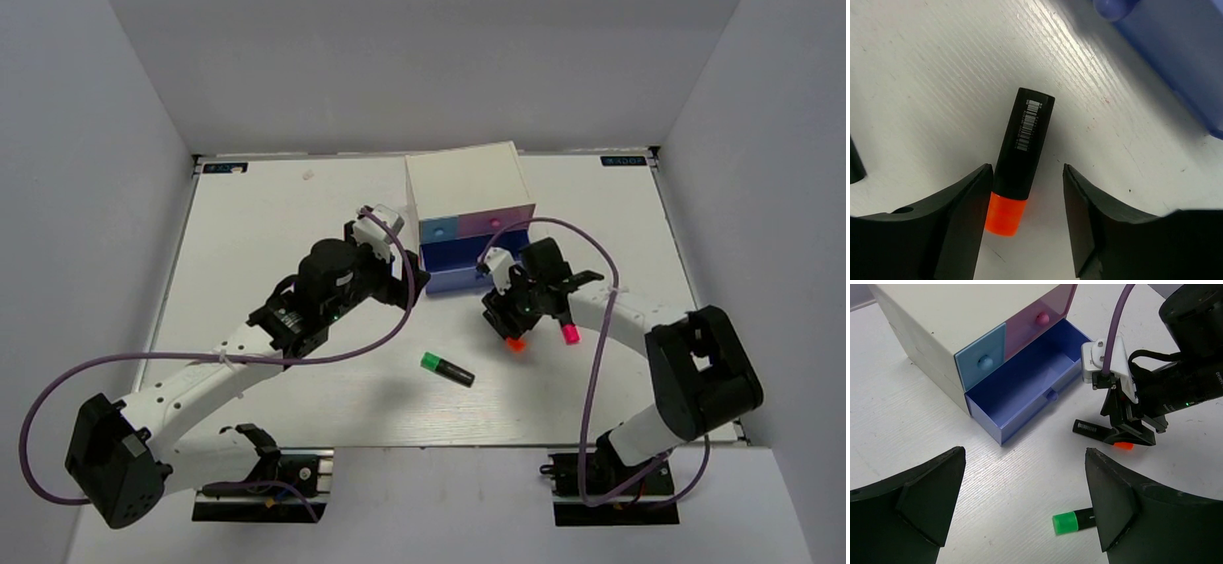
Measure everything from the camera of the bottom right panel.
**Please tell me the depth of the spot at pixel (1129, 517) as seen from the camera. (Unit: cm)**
Seen from the camera, the spot at pixel (1129, 517) lies at a depth of 7.9 cm.

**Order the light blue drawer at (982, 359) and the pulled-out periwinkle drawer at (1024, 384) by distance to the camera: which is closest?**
When the light blue drawer at (982, 359) and the pulled-out periwinkle drawer at (1024, 384) are compared by distance to the camera, the closer is the light blue drawer.

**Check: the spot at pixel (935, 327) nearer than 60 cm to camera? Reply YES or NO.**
YES.

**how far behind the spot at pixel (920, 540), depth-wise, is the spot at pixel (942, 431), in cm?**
The depth of the spot at pixel (942, 431) minus the depth of the spot at pixel (920, 540) comes out to 27.7 cm.

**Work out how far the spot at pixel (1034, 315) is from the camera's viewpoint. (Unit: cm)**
Along the camera's viewing axis, the spot at pixel (1034, 315) is 31.4 cm out.

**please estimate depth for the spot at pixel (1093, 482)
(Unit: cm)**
From the viewpoint of this photo, the spot at pixel (1093, 482) is 12.6 cm away.

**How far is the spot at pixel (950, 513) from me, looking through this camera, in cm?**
In this image, the depth of the spot at pixel (950, 513) is roughly 12.3 cm.

